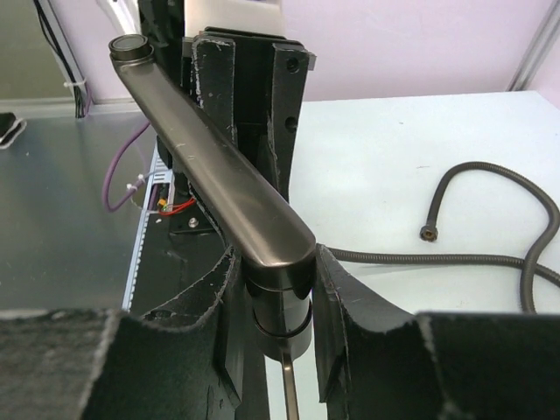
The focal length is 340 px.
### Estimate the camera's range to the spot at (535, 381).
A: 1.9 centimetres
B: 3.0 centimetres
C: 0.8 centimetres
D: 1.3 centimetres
B: 3.0 centimetres

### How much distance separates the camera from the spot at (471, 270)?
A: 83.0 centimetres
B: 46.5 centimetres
B: 46.5 centimetres

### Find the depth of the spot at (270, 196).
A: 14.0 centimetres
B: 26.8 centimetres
A: 14.0 centimetres

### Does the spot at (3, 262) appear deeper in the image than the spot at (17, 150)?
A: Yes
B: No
B: No

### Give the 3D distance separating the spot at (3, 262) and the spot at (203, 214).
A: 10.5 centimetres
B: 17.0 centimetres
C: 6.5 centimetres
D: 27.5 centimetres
D: 27.5 centimetres

